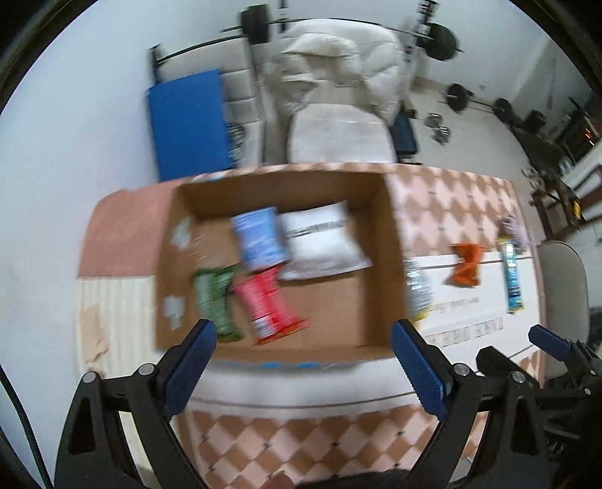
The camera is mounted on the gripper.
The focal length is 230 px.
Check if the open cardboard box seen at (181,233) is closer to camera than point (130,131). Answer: yes
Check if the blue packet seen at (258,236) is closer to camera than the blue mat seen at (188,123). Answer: yes
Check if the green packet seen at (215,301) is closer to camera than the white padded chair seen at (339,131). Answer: yes
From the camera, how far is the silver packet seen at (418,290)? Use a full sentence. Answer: The silver packet seen at (418,290) lies at roughly 33.9 cm from the camera.
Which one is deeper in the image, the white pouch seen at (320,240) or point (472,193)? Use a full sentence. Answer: Of point (472,193) and the white pouch seen at (320,240), the one farther from the camera is point (472,193).
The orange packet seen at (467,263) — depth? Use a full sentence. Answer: The orange packet seen at (467,263) appears at a camera distance of 34.9 cm.
